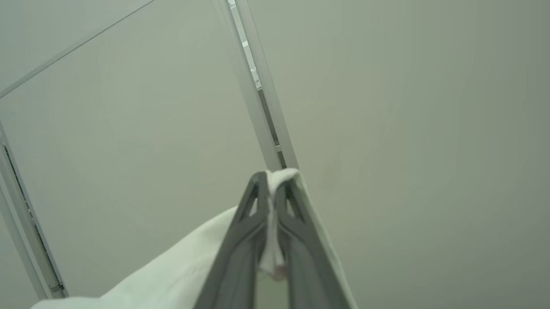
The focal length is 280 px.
What is the distance between point (x=21, y=161) and point (x=42, y=130), measured point to point (cm)? No need to be exact.
Approx. 18 cm.
Is it more than 50 cm from the camera to point (x=224, y=81)?
Yes.
Checking: how far is point (x=42, y=130) from my camera right now (cm)? No need to be exact.
Approx. 94 cm.
Now find how far point (x=366, y=142) is from point (x=181, y=62). (in cm) No need to be exact.
Approx. 54 cm.
How long would a straight line from point (x=134, y=26) to point (x=199, y=142) be (cm)? No need to be exact.
Approx. 40 cm.
Find the depth of point (x=199, y=142). (in cm) No need to be exact.
Approx. 79 cm.
Pick the nearer of point (x=134, y=26) and point (x=21, y=161).
Point (x=134, y=26).
Report the depth value at point (x=181, y=62). (in cm) No need to be exact.
Approx. 77 cm.
